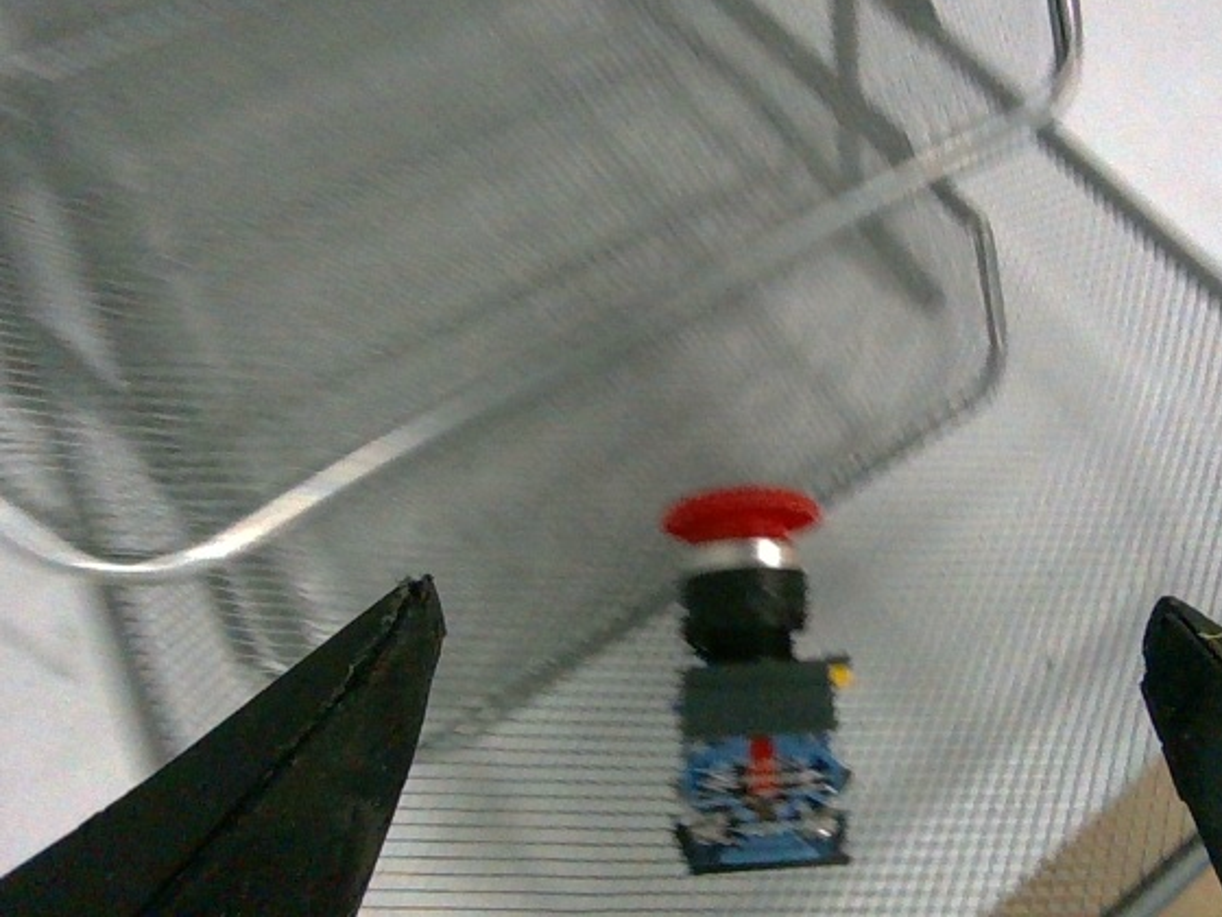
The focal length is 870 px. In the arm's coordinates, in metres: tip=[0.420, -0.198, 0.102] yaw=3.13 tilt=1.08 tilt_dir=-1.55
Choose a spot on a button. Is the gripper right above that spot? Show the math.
Button: pixel (753, 708)
Where the gripper would land: (756, 736)
Gap right in the picture ≈ 0.000 m
Gap up in the picture ≈ 0.006 m
Picture right, in the arm's axes = (cos(yaw), sin(yaw)) = (cos(3.13), sin(3.13)) = (-1.000, 0.012)
Picture up, in the arm's axes = (-sin(yaw), cos(yaw)) = (-0.012, -1.000)
Move = gap right × picture right + gap up × picture up = 0.000 × (-1.000, 0.012) + 0.006 × (-0.012, -1.000) = (0.000, -0.006) m
New position = tip + move = (0.420, -0.198) + (0.000, -0.006) = (0.420, -0.204) m
Length of the move = √(0.000² + (-0.006)²) = 0.006 m
Lined up (within 0.02 m)? 0.006 < 0.02, so yes
